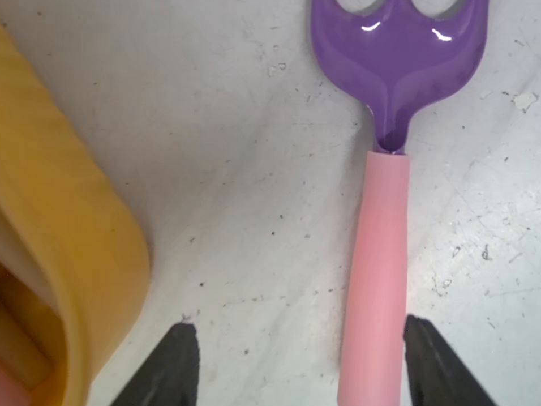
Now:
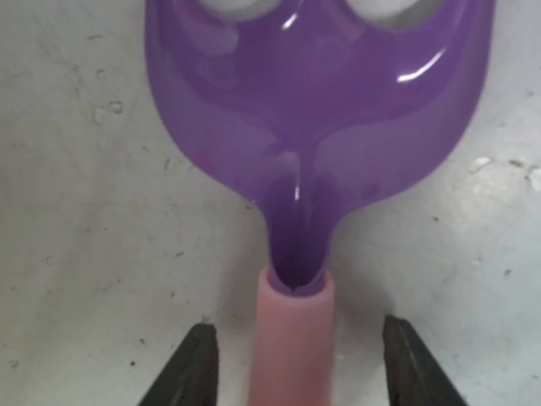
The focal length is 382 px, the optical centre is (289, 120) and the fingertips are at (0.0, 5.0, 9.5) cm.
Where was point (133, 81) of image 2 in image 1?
[293, 51]
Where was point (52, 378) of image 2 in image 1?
[217, 248]
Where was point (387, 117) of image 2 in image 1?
[435, 64]
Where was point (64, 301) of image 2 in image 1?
[233, 190]
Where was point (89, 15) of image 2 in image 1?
[273, 16]
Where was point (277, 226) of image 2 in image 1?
[378, 120]
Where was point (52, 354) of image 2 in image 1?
[220, 230]
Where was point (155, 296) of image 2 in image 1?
[293, 184]
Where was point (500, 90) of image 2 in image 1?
[494, 53]
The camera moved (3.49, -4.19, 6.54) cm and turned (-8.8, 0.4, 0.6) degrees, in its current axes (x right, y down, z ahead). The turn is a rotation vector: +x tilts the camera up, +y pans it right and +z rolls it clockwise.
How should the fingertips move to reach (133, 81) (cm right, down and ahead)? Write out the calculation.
Match in image 1: (293, 51)
Lens distortion: small
With the camera's turn undone = (293, 51) rotated by (8.8, -0.4, -0.6) degrees = (289, -12)
Disparity in x = 289 - 133 = 156 px
Pixels from centre = 289 - 289 = 0 px
Depth = (focal length × move right - pixels from centre × move ahead) / disparity = (382 × 3.49 - 0 × 6.54) / 156 = (1333.18 - 0) / 156 = 1333.18 / 156 = 8.5 cm
Right of the camera = (x - centre x) × depth / focal length = (133 - 289) × 8.5 / 382 = -3.5 cm
Down from the camera = (y - centre y) × depth / focal length = (81 - 120) × 8.5 / 382 = -0.9 cm
From the fingertips = (right, down, depth) - fingertips = (-3.5, -0.9, 8.5) - (0.0, 5.0, 9.5) = (-3.5, -5.9, -1.0) cm
Is that point where the fingertips would close? no
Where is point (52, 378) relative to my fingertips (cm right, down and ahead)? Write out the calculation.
Match in image 1: (217, 248)
Lens distortion: small
With the camera's turn undone = (217, 248) rotated by (8.8, -0.4, -0.6) degrees = (218, 186)
Disparity in y = 186 - 378 = -192 px
Pixels from centre = 186 - 120 = 66 px
Depth = (focal length × move down - pixels from centre × move ahead) / disparity = (382 × (-4.19) - 66 × 6.54) / (-192) = (-1600.58 - 431.64) / (-192) = -2032.22 / (-192) = 10.6 cm
Right of the camera ≈ -6.6 cm
Down from the camera ≈ 6.7 cm
From the fingertips = (right, down, depth) - fingertips = (-6.6, 6.7, 10.6) - (0.0, 5.0, 9.5) = (-6.6, 1.7, 1.1) cm
Is that point where the fingertips would close? no
